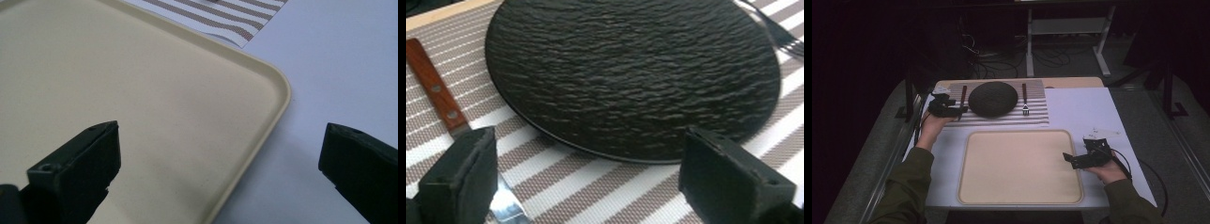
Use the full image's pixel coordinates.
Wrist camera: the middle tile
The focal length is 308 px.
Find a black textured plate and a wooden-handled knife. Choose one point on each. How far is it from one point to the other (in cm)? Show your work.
Black textured plate: at (629, 58), depth ≈ 23.1 cm
Wooden-handled knife: at (447, 109), depth ≈ 20.0 cm
Offset across the image ≈ 13.2 cm
Depth offset = 23.1 − 20.0 = 3.1 cm
Straight-line distance = √(offset across the image² + depth offset²) = √(13.2² + 3.1²) = 13.6 cm
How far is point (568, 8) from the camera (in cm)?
25.5
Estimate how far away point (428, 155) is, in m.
0.19
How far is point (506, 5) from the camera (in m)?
0.24
